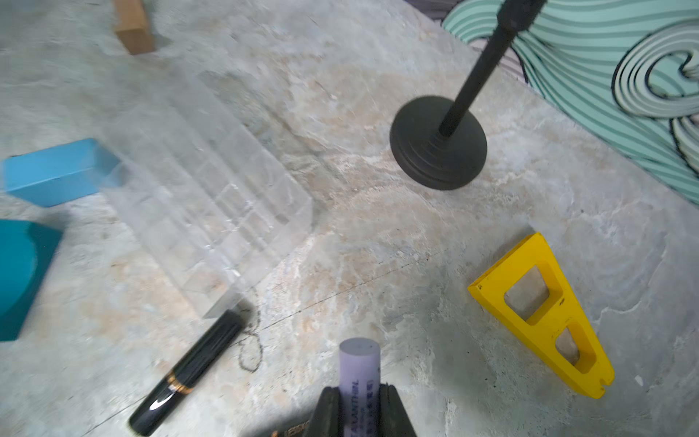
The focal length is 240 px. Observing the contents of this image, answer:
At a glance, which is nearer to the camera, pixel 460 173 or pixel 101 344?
pixel 101 344

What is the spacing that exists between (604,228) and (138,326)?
447 mm

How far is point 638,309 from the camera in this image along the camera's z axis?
0.25 metres

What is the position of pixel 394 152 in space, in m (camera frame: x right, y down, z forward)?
(0.039, -0.059, 0.246)

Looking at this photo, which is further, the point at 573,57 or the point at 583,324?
the point at 573,57

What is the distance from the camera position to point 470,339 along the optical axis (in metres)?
0.22

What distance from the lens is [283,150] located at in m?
0.23

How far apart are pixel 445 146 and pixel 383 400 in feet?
0.74

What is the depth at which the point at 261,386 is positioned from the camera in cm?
18.7

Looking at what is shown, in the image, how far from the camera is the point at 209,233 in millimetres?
202

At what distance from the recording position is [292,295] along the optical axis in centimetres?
20.3

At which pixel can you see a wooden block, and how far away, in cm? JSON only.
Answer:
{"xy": [134, 26], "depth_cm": 22.4}

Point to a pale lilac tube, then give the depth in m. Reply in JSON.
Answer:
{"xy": [359, 363], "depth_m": 0.075}

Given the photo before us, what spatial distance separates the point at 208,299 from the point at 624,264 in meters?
0.41

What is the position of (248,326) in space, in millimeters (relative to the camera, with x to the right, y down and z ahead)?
(-84, 81, 194)

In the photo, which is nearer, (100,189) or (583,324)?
(100,189)

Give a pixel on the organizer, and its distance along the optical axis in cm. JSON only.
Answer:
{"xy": [204, 196], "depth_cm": 20.8}

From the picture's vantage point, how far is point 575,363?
229mm

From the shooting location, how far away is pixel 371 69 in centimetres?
26.4

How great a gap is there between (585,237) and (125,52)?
1.591ft
